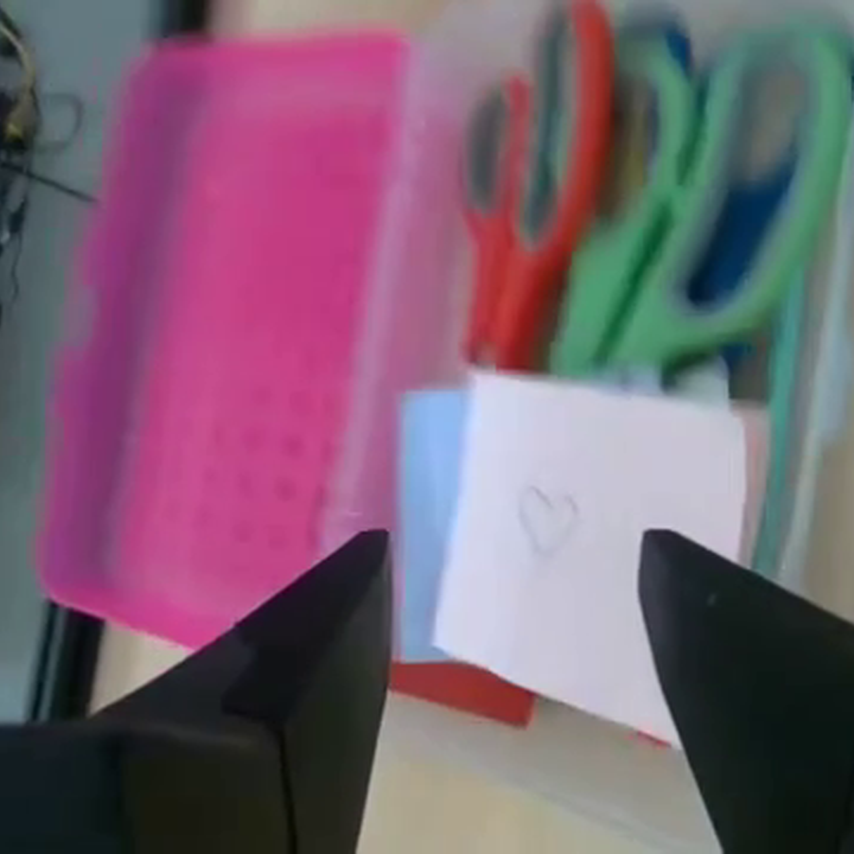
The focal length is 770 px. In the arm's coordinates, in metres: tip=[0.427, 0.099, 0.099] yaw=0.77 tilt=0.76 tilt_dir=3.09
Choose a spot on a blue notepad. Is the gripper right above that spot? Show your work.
Blue notepad: at (430, 406)
Spot straight below the gripper: (718, 569)
Error right in the picture ≈ -0.071 m
Error up in the picture ≈ 0.046 m
Picture right, in the arm's axes = (cos(yaw), sin(yaw)) = (cos(0.77), sin(0.77)) = (0.718, 0.696)
Picture up, in the arm's axes = (-sin(yaw), cos(yaw)) = (-0.696, 0.718)
Move = error right × picture right + error up × picture up = -0.071 × (0.718, 0.696) + 0.046 × (-0.696, 0.718) = (-0.083, -0.016) m
New position = tip + move = (0.427, 0.099) + (-0.083, -0.016) = (0.344, 0.083) m
Length of the move = √((-0.083)² + (-0.016)²) = 0.085 m
Lined up (within 0.02 m)? 0.085 ≥ 0.02, so no
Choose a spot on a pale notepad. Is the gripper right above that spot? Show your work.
Pale notepad: at (594, 463)
Spot straight below the gripper: (718, 569)
Error right in the picture ≈ -0.017 m
Error up in the picture ≈ 0.024 m
Picture right, in the arm's axes = (cos(yaw), sin(yaw)) = (cos(0.77), sin(0.77)) = (0.718, 0.696)
Picture up, in the arm's axes = (-sin(yaw), cos(yaw)) = (-0.696, 0.718)
Move = error right × picture right + error up × picture up = -0.017 × (0.718, 0.696) + 0.024 × (-0.696, 0.718) = (-0.029, 0.005) m
New position = tip + move = (0.427, 0.099) + (-0.029, 0.005) = (0.398, 0.104) m
Length of the move = √((-0.029)² + 0.005²) = 0.029 m
Lined up (within 0.02 m)? 0.029 ≥ 0.02, so no
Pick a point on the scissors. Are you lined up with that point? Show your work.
Scissors: at (542, 122)
Spot straight below the gripper: (718, 569)
Error right in the picture ≈ -0.029 m
Error up in the picture ≈ 0.118 m
Picture right, in the arm's axes = (cos(yaw), sin(yaw)) = (cos(0.77), sin(0.77)) = (0.718, 0.696)
Picture up, in the arm's axes = (-sin(yaw), cos(yaw)) = (-0.696, 0.718)
Move = error right × picture right + error up × picture up = -0.029 × (0.718, 0.696) + 0.118 × (-0.696, 0.718) = (-0.103, 0.065) m
New position = tip + move = (0.427, 0.099) + (-0.103, 0.065) = (0.324, 0.164) m
Length of the move = √((-0.103)² + 0.065²) = 0.122 m
Lined up (within 0.02 m)? 0.122 ≥ 0.02, so no
